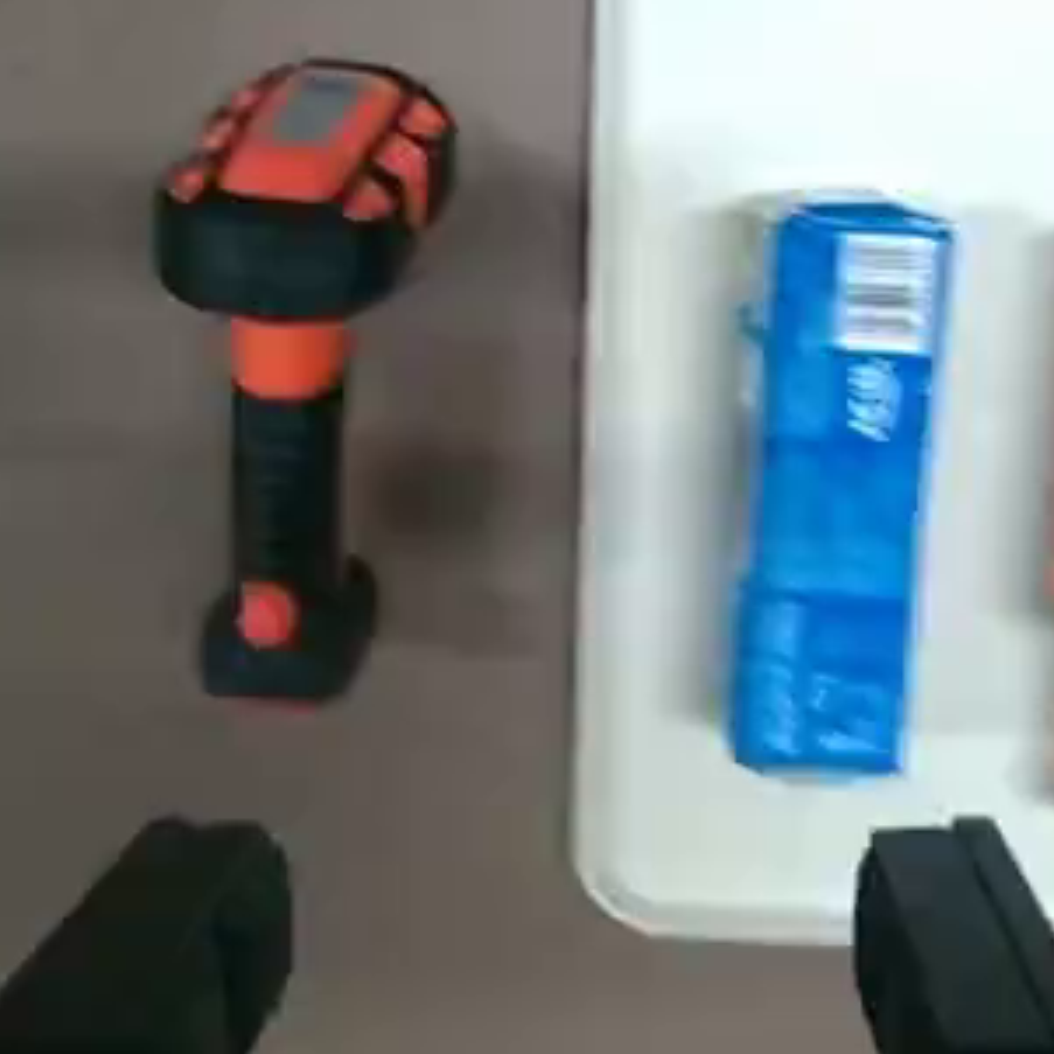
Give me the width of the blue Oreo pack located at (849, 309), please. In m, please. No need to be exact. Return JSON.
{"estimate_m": 0.05}
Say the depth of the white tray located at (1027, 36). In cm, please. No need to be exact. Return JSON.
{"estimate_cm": 43}
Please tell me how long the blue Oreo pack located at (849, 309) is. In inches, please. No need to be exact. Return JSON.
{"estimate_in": 7}
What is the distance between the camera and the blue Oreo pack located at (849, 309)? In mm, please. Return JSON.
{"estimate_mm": 393}
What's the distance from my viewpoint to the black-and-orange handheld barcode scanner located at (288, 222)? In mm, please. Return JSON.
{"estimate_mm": 361}
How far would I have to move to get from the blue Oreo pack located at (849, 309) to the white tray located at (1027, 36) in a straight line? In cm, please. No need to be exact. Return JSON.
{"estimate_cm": 11}
